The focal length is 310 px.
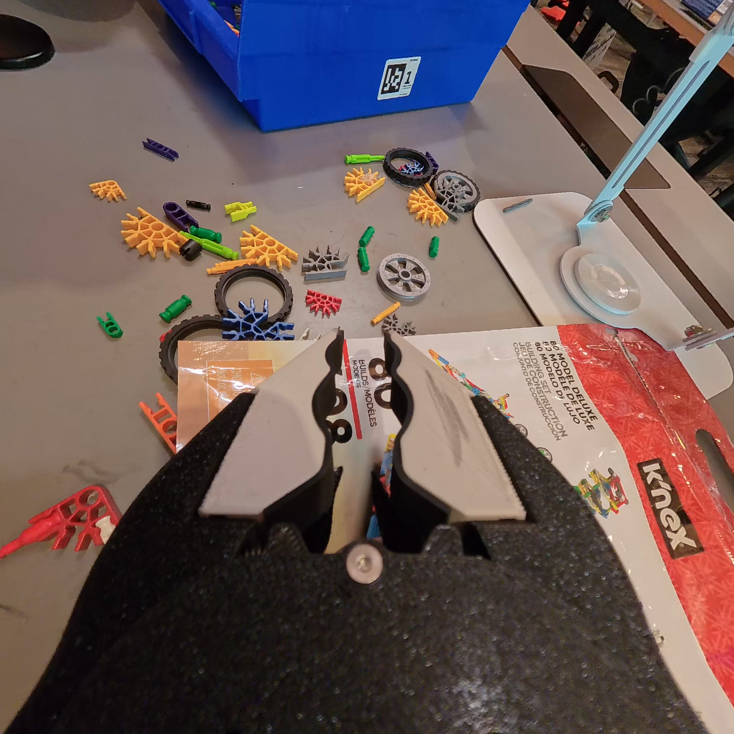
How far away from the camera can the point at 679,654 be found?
0.155 metres

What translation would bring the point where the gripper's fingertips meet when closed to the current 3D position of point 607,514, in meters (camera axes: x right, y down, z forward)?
(0.136, 0.099, 0.023)

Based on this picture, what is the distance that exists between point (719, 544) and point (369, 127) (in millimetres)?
408

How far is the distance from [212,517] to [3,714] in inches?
5.15

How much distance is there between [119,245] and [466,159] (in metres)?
0.310

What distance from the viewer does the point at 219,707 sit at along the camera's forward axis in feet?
0.123

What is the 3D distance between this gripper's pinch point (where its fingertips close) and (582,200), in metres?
0.322

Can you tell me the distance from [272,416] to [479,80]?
0.441 meters

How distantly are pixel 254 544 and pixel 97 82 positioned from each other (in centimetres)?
35.6

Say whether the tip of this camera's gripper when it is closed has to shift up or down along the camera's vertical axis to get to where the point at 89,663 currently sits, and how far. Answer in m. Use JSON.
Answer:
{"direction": "down", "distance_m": 0.057}

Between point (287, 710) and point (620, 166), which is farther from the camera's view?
point (620, 166)

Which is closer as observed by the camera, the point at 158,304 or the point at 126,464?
the point at 126,464

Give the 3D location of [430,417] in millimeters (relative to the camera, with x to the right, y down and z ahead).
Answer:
(18, 14, 87)

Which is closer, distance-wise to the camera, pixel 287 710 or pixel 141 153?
pixel 287 710

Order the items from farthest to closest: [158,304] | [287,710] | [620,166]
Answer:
[620,166] → [158,304] → [287,710]

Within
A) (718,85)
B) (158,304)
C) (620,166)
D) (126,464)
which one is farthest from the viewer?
(718,85)

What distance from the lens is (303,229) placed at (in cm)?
22.3

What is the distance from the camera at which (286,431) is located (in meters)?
0.082

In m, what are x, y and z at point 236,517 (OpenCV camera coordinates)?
(-0.026, 0.030, 0.062)

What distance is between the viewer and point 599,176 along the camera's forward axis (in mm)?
361

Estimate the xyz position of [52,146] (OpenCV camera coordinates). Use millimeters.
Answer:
(-204, -143, 200)

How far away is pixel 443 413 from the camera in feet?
0.290

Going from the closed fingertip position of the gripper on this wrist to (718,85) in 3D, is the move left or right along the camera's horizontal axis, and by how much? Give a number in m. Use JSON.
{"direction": "right", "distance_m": 1.285}

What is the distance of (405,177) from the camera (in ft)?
0.859

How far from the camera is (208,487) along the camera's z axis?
6.7cm

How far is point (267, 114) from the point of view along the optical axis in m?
0.242

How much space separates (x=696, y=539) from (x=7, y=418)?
364 millimetres
